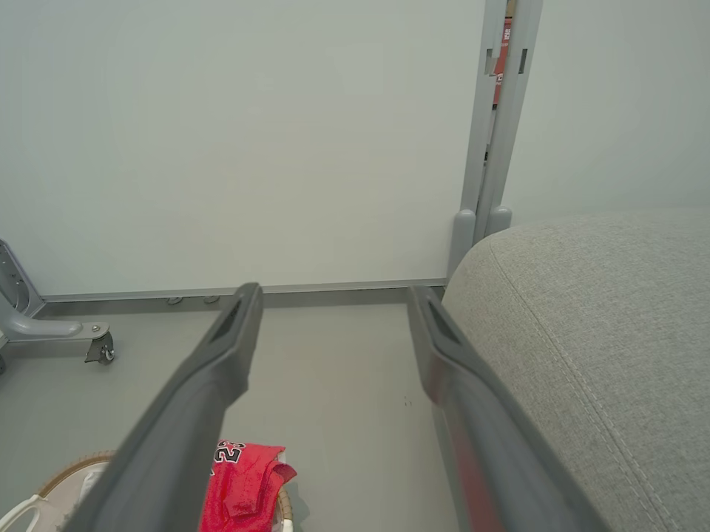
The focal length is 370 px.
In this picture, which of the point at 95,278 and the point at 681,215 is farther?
the point at 95,278

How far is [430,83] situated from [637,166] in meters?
0.415

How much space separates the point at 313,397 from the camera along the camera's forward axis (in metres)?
0.641

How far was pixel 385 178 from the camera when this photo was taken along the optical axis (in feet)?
2.206

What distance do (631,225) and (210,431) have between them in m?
0.463

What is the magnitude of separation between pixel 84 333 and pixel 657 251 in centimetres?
90.4

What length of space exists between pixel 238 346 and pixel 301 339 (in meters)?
0.692

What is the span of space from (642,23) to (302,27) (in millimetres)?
514

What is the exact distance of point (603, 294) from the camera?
1.051ft

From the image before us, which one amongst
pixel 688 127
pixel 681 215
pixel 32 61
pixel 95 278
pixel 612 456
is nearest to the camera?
pixel 612 456

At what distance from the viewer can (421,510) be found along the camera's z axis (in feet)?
1.616

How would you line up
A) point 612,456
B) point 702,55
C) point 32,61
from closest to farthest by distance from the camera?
point 612,456
point 32,61
point 702,55

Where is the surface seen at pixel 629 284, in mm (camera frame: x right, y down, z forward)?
(230, 15, 322)

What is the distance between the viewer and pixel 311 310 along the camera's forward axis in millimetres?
829

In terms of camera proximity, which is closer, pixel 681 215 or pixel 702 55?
pixel 681 215

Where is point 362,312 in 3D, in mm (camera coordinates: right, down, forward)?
(15, 106, 821)

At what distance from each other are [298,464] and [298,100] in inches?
22.71

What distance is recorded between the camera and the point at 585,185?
0.705m

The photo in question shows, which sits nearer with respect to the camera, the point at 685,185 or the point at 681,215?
the point at 681,215

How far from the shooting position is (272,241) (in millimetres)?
730

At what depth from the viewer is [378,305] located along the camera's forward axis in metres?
0.842

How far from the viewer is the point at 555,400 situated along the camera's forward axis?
0.909 feet

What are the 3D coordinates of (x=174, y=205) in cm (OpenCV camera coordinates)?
(-34.9, -11.7, 67.3)
